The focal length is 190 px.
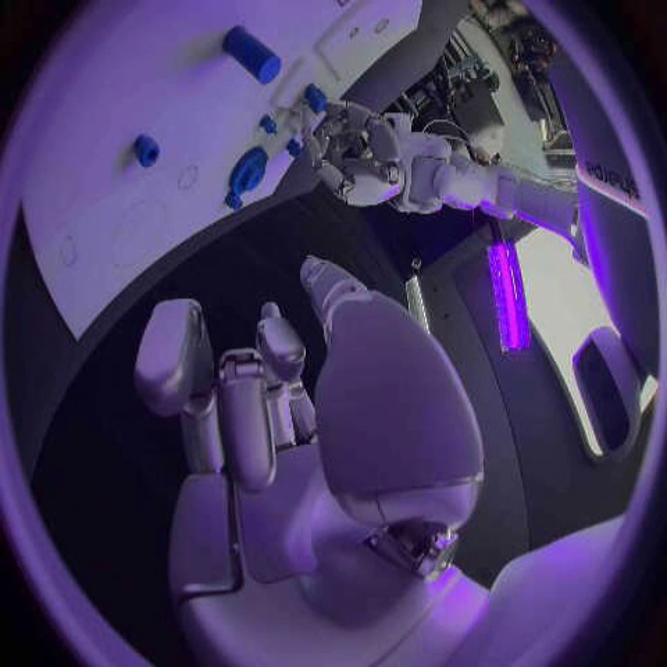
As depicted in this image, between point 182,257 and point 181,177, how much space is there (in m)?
0.153

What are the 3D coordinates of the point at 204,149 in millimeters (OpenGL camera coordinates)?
(-118, 141, -122)

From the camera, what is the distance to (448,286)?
2.055 meters

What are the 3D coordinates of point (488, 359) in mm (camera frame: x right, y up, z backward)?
(1406, -176, -1287)

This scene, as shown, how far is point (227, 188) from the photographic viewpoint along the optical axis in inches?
8.24

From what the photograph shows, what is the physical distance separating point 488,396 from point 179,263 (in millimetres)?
1885

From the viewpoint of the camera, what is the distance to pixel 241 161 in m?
0.185

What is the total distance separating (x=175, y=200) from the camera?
137 millimetres

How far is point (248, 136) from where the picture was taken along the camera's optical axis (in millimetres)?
161

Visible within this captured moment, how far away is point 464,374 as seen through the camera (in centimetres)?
142.2

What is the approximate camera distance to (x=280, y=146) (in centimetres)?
23.7

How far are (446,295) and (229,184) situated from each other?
7.953 feet

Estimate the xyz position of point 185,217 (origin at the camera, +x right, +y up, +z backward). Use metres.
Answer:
(-0.174, 0.114, -0.172)

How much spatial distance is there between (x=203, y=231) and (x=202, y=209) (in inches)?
2.86

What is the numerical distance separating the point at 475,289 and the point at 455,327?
427 millimetres

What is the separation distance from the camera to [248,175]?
206 mm

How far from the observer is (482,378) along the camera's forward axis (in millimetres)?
1270
